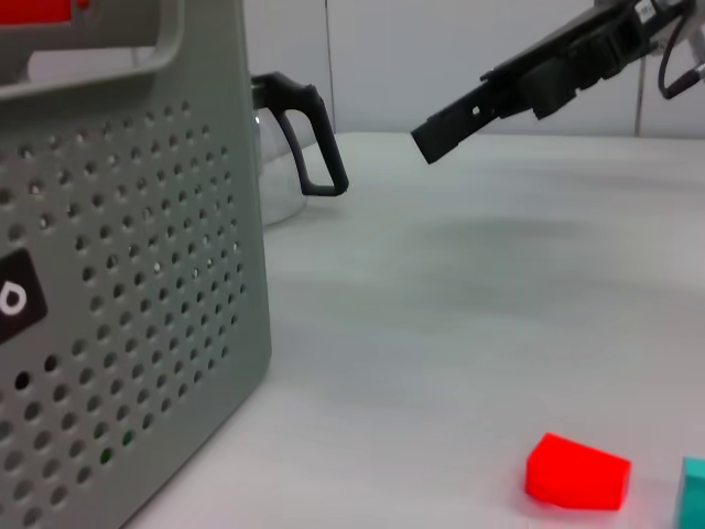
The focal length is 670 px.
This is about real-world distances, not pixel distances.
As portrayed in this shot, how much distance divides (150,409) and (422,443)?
0.112 m

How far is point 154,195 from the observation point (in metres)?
0.233

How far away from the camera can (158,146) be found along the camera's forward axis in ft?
0.764

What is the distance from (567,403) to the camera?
302 mm

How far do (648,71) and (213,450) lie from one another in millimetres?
681

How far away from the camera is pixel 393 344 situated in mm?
362

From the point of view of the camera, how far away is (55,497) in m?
0.206

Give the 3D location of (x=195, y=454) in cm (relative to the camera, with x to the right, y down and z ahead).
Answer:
(-6.3, 7.8, 28.3)

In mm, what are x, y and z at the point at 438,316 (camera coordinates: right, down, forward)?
(54, 28, 389)

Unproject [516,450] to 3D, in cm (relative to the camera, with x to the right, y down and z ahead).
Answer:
(6.9, 7.4, 27.4)

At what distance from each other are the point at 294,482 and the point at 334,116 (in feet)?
2.451

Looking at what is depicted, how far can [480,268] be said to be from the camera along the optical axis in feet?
1.479

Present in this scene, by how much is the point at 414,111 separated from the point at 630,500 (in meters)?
0.712

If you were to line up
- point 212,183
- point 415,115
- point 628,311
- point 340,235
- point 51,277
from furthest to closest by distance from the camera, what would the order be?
point 415,115 → point 340,235 → point 628,311 → point 212,183 → point 51,277

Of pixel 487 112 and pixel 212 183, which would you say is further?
pixel 487 112

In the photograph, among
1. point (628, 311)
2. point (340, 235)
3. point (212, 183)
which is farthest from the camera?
point (340, 235)

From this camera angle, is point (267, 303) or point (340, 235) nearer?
point (267, 303)

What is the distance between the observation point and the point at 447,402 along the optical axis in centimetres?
30.8

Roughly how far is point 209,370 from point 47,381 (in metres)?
0.085

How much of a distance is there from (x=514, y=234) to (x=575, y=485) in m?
0.290

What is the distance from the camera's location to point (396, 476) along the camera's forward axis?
0.867ft

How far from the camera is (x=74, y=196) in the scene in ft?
0.658
